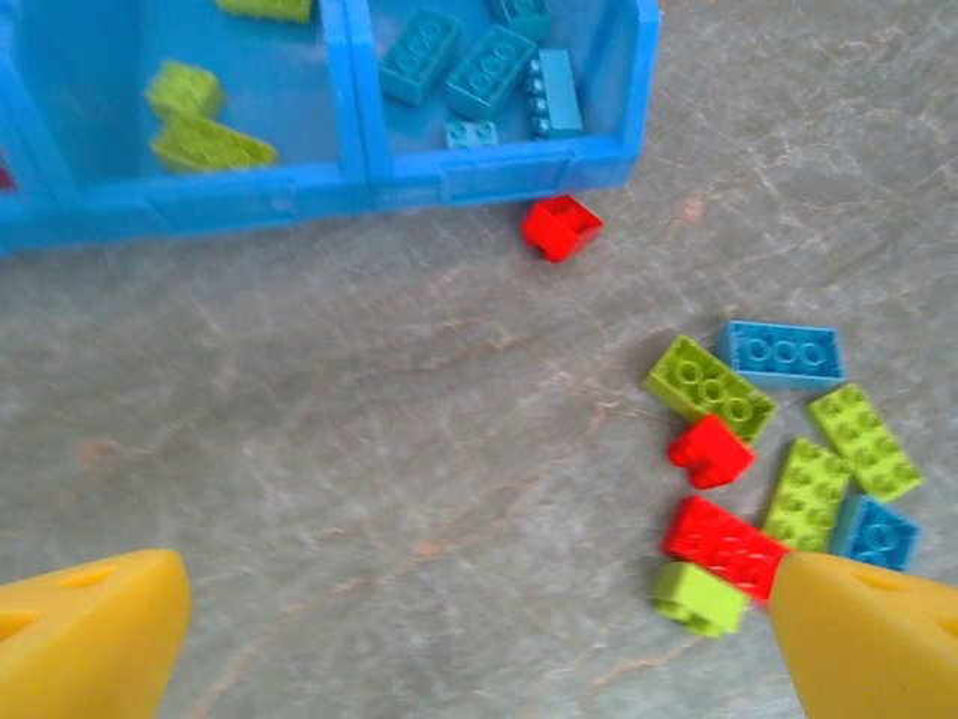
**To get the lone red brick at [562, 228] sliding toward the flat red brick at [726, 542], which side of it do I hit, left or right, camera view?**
left

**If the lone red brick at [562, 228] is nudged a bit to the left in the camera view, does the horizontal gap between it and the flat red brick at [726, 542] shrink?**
no

